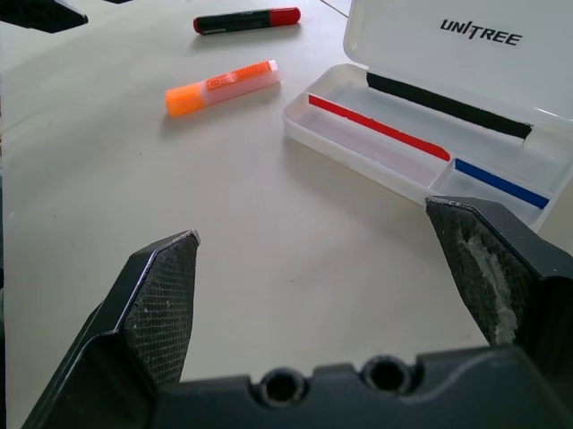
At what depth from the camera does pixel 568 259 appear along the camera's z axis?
2.37 inches

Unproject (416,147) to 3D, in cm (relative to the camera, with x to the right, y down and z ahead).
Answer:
(10.0, -4.9, 26.1)

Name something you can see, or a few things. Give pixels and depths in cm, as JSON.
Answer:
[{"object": "red marker", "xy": [246, 19], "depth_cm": 39.2}, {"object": "orange marker", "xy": [225, 85], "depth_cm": 32.5}]

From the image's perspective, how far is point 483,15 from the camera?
0.223 m

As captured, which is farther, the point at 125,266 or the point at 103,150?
the point at 103,150

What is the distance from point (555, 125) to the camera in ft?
0.814

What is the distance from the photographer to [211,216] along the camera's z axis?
0.840 feet

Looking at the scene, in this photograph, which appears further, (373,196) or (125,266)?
(373,196)

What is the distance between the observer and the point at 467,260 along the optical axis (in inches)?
3.18

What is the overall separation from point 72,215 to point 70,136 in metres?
0.102

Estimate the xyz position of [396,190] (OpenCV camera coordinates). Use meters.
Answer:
(0.079, -0.016, 0.246)

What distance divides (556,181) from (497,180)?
0.135 feet

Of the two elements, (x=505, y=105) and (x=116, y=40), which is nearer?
(x=505, y=105)

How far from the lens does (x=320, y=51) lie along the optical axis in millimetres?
362

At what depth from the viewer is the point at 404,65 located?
27.4 cm

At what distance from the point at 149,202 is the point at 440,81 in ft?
0.778

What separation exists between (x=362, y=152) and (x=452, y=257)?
19.0cm

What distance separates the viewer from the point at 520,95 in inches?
8.96
